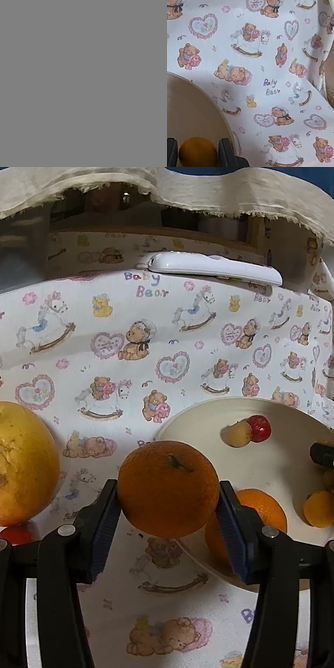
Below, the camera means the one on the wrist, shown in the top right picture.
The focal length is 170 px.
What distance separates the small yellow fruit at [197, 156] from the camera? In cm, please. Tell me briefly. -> Depth: 10.7cm.
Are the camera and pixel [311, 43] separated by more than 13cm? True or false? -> true
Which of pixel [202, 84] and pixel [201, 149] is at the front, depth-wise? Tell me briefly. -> I'd say pixel [201, 149].
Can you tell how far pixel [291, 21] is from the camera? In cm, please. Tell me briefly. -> Roughly 24.7cm from the viewpoint.
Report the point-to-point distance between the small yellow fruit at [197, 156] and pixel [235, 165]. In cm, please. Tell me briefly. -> Close to 3.4cm.
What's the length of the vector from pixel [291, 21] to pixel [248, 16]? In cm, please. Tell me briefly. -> My estimate is 7.2cm.
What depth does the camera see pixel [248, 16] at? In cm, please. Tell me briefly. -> Approximately 21.7cm.
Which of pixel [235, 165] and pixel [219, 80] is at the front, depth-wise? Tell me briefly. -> That would be pixel [235, 165].
